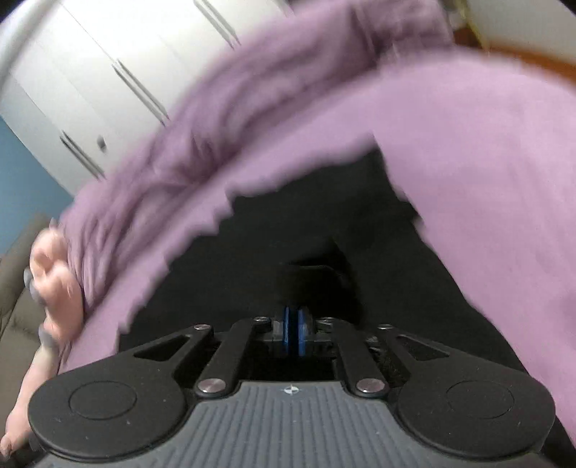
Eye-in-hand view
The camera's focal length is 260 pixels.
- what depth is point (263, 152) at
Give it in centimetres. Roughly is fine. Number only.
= 51
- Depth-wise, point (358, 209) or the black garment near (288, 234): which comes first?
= point (358, 209)
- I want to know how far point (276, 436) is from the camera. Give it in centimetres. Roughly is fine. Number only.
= 4
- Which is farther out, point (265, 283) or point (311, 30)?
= point (311, 30)
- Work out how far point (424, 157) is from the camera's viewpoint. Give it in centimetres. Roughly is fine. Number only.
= 23
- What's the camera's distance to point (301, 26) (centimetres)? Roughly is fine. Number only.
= 42
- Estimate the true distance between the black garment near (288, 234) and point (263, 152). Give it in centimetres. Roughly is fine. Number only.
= 30
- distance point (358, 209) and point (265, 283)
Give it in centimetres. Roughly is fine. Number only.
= 10
